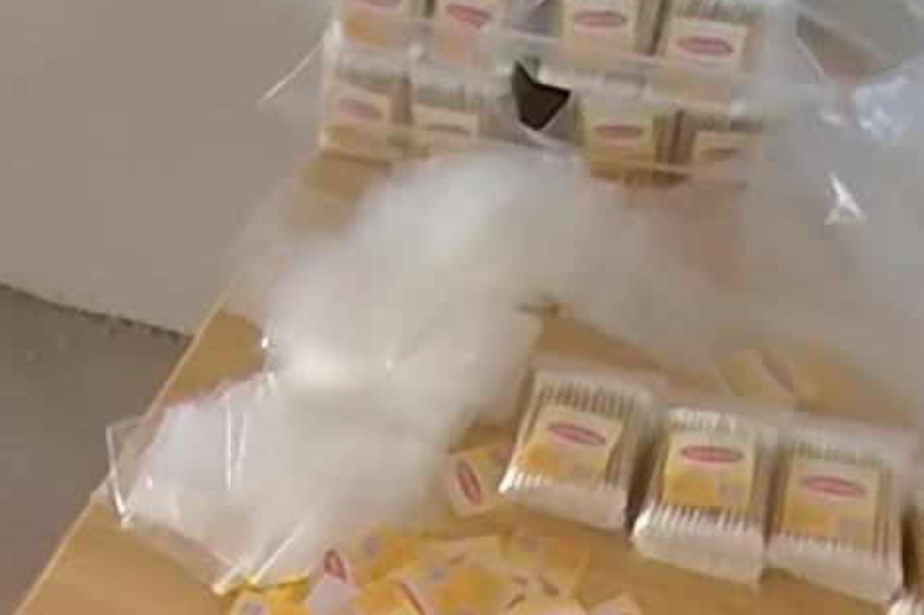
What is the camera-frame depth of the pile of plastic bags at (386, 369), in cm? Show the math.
Edge pixels: (538, 152), (203, 577)
Actual size parallel to the image plane ≈ 28.9 cm
Size in pixels = sqrt((538 - 203)^2 + (577 - 152)^2) = 541 px
Focal length ≈ 1170 px
Distance = focal length * actual size / size in pixels = 1170 * 28.9 / 541 = 62.5 cm
